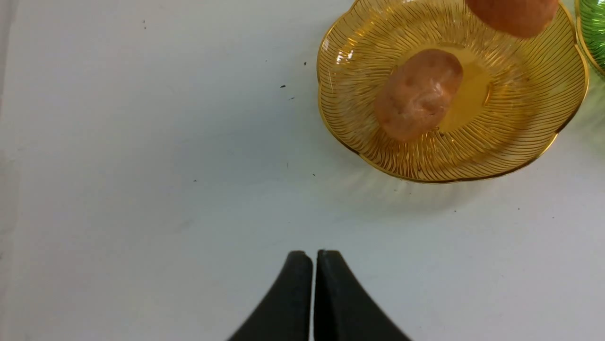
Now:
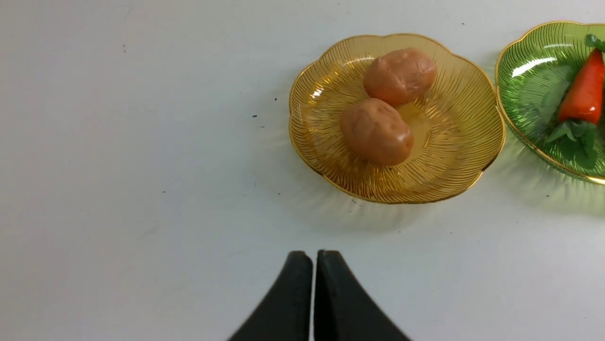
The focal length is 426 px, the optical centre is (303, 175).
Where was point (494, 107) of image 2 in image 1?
[573, 45]
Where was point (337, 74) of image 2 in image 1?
[374, 23]
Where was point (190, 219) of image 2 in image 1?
[223, 209]
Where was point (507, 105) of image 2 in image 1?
[592, 39]
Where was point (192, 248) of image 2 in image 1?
[226, 241]
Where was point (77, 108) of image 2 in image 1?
[103, 97]
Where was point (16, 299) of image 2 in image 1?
[66, 300]
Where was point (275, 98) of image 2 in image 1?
[304, 62]
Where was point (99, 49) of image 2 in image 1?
[119, 28]
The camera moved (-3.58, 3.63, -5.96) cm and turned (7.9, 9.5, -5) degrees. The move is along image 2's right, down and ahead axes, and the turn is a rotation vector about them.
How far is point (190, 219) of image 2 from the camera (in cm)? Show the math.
Match in image 1: (223, 209)
Lens distortion: small
Corrected for the turn = (223, 209) rotated by (-7.9, -9.5, 5) degrees = (139, 261)
Shift in x = 139 - 190 = -51 px
Pixels from centre = 139 - 303 = -164 px
Depth = (focal length * move right - pixels from centre * move ahead) / shift = (426 * (-3.58) - (-164) * (-5.96)) / (-51) = (-1525.08 - 977.44) / (-51) = -2502.52 / (-51) = 49.1 cm
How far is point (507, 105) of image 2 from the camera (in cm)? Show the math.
Match in image 1: (592, 39)
Lens distortion: small
Corrected for the turn = (592, 39) rotated by (-7.9, -9.5, 5) degrees = (499, 130)
Shift in y = 130 - 105 = 25 px
Pixels from centre = 130 - 175 = -45 px
Depth = (focal length * move down - pixels from centre * move ahead) / shift = (426 * 3.63 - (-45) * (-5.96)) / 25 = (1546.38 - 268.2) / 25 = 1278.18 / 25 = 51.1 cm
